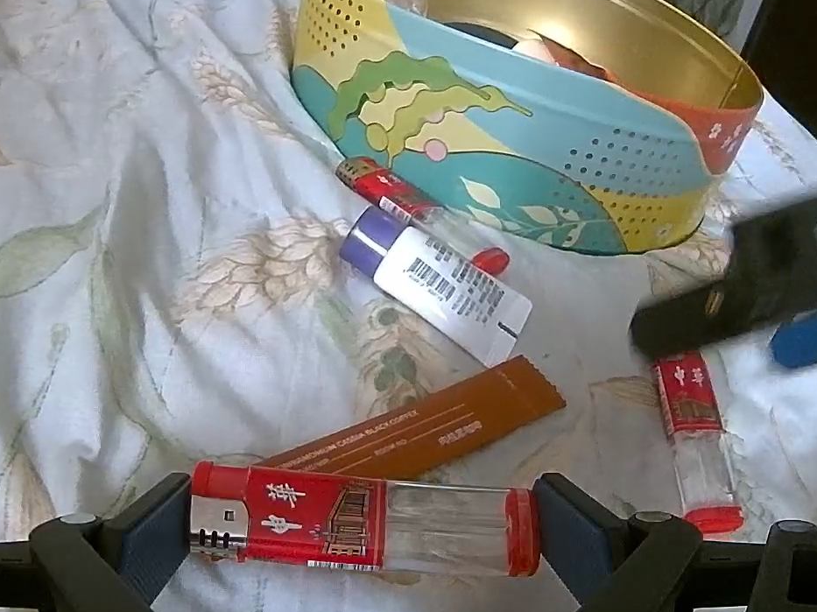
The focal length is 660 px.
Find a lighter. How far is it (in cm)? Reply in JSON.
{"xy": [244, 512], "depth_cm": 13.4}
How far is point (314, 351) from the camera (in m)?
0.204
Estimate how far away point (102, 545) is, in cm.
9.7
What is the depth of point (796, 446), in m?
0.222
